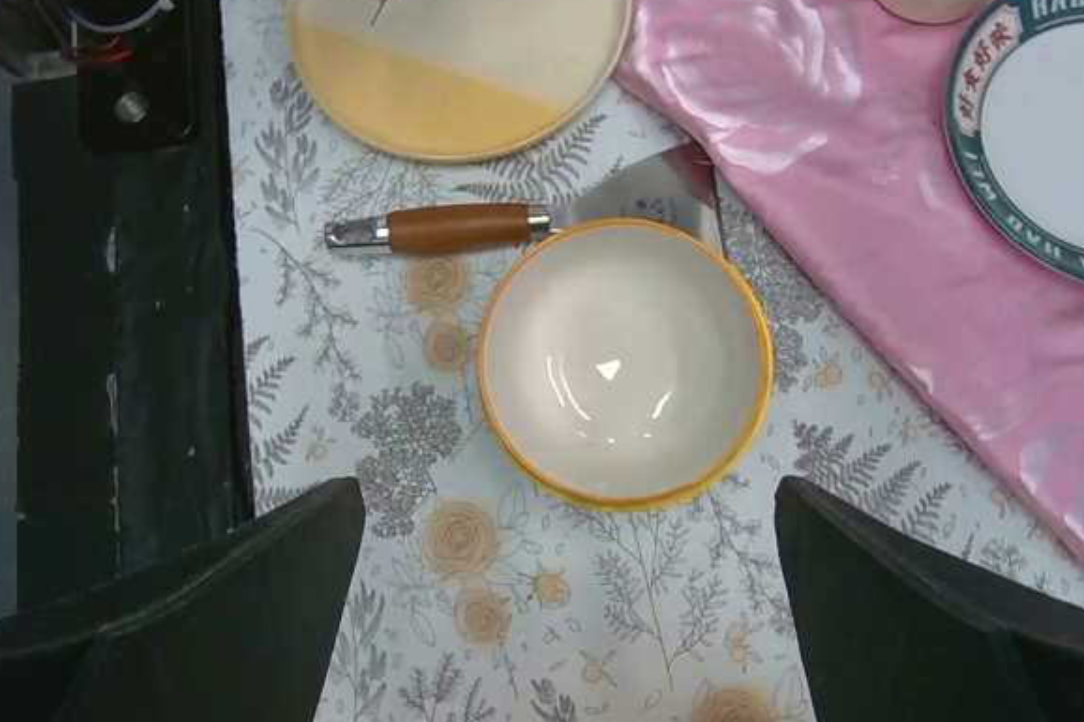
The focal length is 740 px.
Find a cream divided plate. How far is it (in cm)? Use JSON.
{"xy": [462, 55], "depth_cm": 43.7}
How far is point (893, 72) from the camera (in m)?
0.428
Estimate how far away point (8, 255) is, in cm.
42.9
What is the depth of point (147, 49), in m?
0.444
